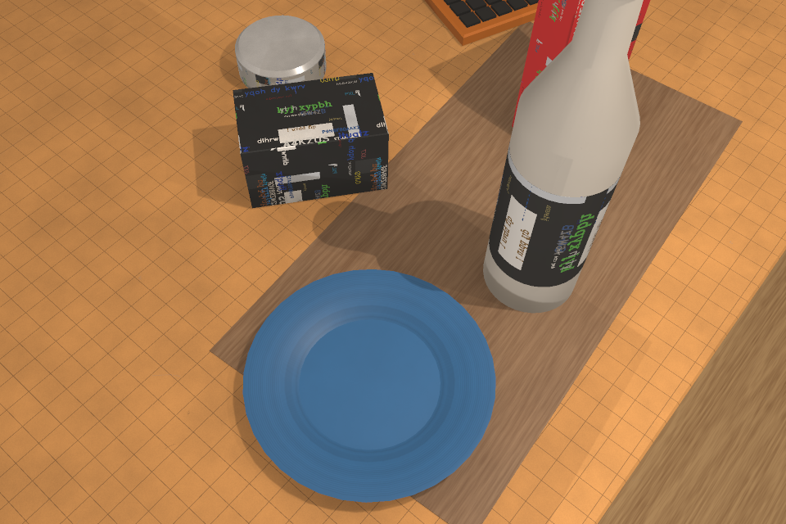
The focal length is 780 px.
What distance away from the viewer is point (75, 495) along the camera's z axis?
53.7 centimetres

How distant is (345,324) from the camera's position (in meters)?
0.609

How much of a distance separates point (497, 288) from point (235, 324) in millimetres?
208

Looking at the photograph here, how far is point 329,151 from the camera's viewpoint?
63.1cm

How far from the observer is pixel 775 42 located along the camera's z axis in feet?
2.636

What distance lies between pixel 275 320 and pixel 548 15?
31.8 cm

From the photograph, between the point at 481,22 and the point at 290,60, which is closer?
the point at 290,60

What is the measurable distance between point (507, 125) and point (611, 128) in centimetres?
28.0

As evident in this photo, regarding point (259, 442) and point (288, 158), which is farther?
point (288, 158)

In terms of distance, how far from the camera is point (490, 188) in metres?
0.690

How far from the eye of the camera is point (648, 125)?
28.95 inches

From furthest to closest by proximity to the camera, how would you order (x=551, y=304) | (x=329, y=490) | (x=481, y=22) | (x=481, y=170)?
(x=481, y=22)
(x=481, y=170)
(x=551, y=304)
(x=329, y=490)

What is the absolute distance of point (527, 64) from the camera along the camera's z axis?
663 mm

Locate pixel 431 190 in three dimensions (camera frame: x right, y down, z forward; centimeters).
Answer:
(3.4, -6.3, 68.8)

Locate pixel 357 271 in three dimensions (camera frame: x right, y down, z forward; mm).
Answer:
(-28, 8, 623)

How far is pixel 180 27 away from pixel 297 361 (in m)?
0.405

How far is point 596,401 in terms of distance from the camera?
58.3 centimetres
